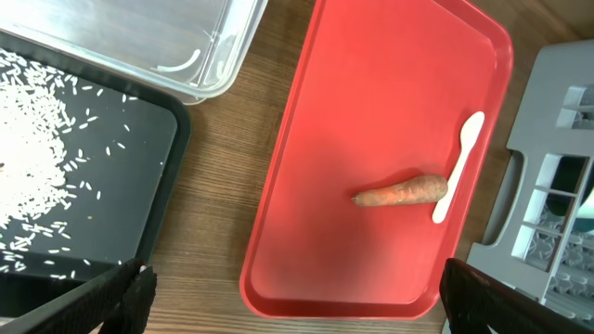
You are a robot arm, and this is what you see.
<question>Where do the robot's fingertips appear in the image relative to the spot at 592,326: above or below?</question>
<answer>above</answer>
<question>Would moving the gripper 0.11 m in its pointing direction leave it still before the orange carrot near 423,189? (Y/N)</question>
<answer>Y</answer>
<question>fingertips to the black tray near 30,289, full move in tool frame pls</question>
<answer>0.213 m to the left; 0.120 m down; 0.100 m forward</answer>
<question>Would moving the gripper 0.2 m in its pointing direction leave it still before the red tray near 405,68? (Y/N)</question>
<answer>Y</answer>
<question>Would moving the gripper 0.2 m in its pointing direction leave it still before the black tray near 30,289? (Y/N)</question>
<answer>N</answer>
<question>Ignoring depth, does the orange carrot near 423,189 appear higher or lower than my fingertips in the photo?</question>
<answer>higher</answer>
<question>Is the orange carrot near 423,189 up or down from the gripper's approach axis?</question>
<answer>down</answer>
